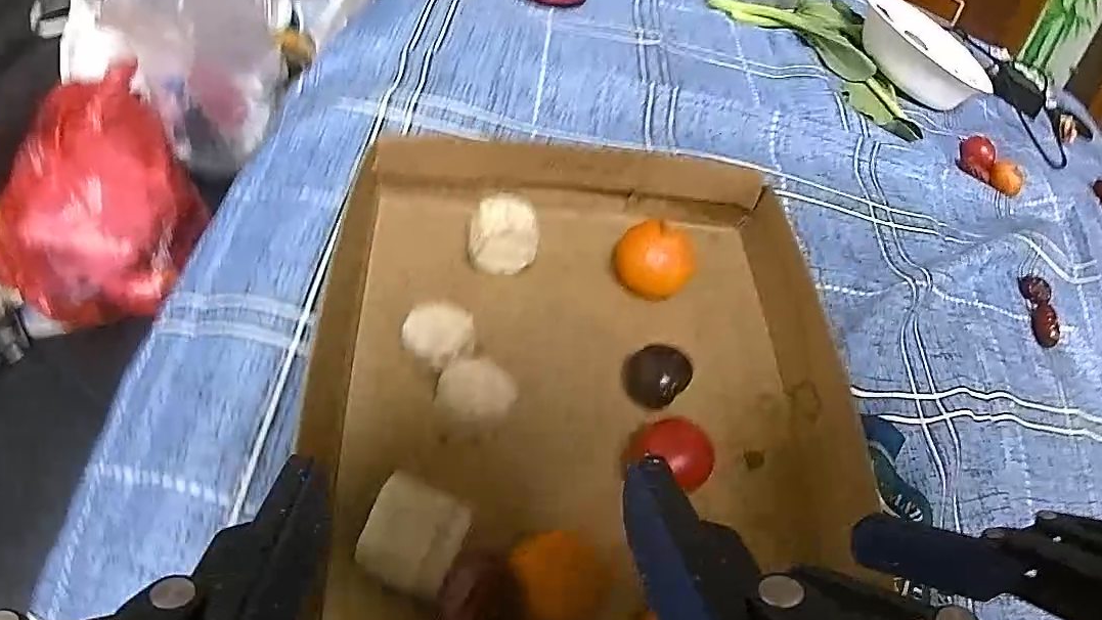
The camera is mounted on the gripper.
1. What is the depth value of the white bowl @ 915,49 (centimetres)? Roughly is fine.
39 centimetres
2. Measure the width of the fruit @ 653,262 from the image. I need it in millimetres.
37 millimetres
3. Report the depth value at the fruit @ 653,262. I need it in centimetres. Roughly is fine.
27 centimetres
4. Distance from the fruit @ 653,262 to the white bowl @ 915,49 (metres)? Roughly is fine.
0.36 metres
